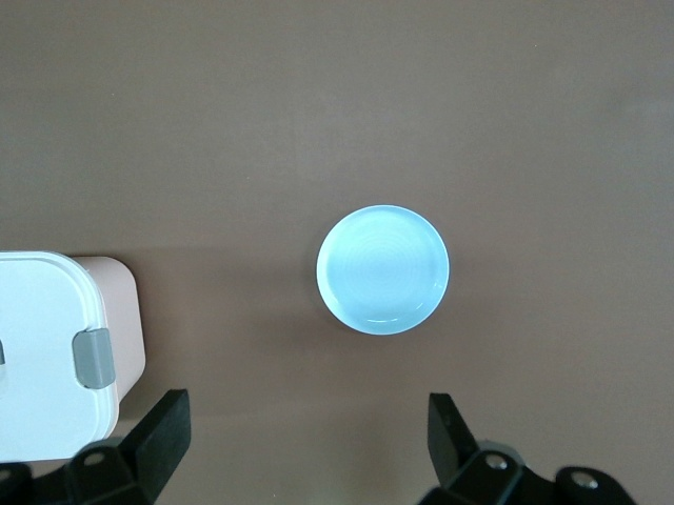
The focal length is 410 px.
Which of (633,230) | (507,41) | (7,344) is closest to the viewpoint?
(7,344)

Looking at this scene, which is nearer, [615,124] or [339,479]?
[615,124]

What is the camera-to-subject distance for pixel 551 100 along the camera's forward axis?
55.4cm

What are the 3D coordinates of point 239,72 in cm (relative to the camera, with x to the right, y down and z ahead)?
(-13.5, -24.6, 54.7)

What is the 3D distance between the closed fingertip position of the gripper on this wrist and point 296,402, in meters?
0.482

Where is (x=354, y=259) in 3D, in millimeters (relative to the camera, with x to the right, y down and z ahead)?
(21, 7, 576)

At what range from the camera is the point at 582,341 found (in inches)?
23.72

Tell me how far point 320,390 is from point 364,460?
133 millimetres

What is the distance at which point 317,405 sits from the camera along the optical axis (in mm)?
614

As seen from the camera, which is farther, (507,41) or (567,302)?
(567,302)

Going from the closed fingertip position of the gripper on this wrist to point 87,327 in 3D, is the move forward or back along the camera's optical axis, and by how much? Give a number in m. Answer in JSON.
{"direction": "forward", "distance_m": 0.269}

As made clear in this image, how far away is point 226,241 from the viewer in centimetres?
57.9

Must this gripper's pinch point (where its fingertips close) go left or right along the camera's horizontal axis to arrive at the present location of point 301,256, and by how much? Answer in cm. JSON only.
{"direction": "left", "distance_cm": 4.3}

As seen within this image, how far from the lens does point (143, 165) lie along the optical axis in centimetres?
56.4

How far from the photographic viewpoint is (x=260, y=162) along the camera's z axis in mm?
564

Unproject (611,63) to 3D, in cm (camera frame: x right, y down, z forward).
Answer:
(36.8, -25.9, 54.7)

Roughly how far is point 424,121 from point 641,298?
1.352 feet

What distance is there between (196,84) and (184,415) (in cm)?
51.2

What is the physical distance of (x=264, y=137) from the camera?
55.9 cm

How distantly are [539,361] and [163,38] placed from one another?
2.303 ft

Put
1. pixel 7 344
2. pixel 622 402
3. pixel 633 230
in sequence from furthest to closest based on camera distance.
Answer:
pixel 622 402 > pixel 633 230 > pixel 7 344

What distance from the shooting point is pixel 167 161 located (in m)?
0.563

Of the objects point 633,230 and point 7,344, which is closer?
point 7,344

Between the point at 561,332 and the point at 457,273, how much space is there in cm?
18.4

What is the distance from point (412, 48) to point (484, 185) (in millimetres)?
210

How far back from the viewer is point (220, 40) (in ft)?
1.774

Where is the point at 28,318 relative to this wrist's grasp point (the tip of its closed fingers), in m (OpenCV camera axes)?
(-0.318, 0.008, 0.263)
